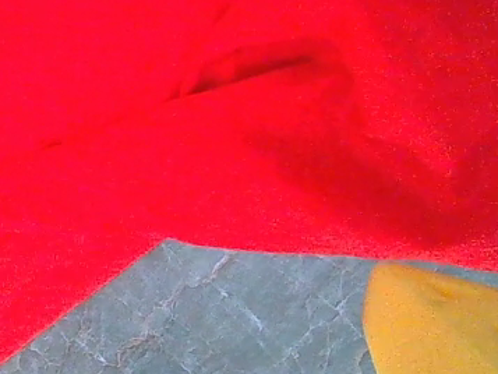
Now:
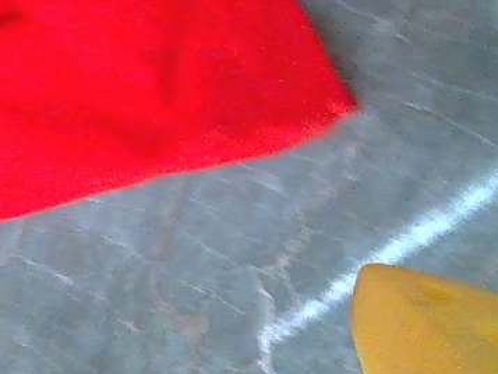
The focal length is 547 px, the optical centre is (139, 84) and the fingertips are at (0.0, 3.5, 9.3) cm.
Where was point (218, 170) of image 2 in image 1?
[490, 274]
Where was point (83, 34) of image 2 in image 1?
[391, 102]
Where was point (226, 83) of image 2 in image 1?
out of view
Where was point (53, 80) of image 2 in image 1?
[334, 135]
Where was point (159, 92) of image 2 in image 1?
[455, 181]
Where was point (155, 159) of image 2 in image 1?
[420, 242]
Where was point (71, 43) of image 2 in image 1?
[372, 107]
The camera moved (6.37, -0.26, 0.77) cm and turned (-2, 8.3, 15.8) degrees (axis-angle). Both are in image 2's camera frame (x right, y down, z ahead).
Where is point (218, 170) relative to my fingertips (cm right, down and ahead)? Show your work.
In image 1: (490, 274)
Lens distortion: small
With the camera's turn undone = (490, 274) rotated by (2, -8.3, -15.8) degrees = (417, 156)
Shift in x = 417 − 218 = 199 px
Pixels from centre = 417 − 139 = 278 px
Depth = (focal length × move right − pixels from centre × move ahead) / shift = (547 × 6.37 − 278 × 0.77) / 199 = (3484.39 − 214.06) / 199 = 3270.33 / 199 = 16.4 cm
Right of the camera = (x − centre x) × depth / focal length = (218 − 139) × 16.4 / 547 = 2.4 cm
Down from the camera = (y − centre y) × depth / focal length = (170 − 84) × 16.4 / 547 = 2.6 cm
Offset = (right, down, depth) − fingertips = (2.4, 2.6, 16.4) − (0.0, 3.5, 9.3) = (2.4, -0.9, 7.1) cm
Between the fingers? no
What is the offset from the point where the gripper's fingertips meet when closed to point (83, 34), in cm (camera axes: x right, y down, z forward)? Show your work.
In image 1: (391, 102)
Lens distortion: small
With the camera's turn undone = (391, 102) rotated by (2, -8.3, -15.8) degrees = (295, 27)
Shift in x = 295 − 83 = 212 px
Pixels from centre = 295 − 139 = 156 px
Depth = (focal length × move right − pixels from centre × move ahead) / shift = (547 × 6.37 − 156 × 0.77) / 212 = (3484.39 − 120.12) / 212 = 3364.27 / 212 = 15.9 cm
Right of the camera = (x − centre x) × depth / focal length = (83 − 139) × 15.9 / 547 = -1.6 cm
Down from the camera = (y − centre y) × depth / focal length = (34 − 84) × 15.9 / 547 = -1.5 cm
Offset = (right, down, depth) − fingertips = (-1.6, -1.5, 15.9) − (0.0, 3.5, 9.3) = (-1.6, -5.0, 6.6) cm
Between the fingers? no
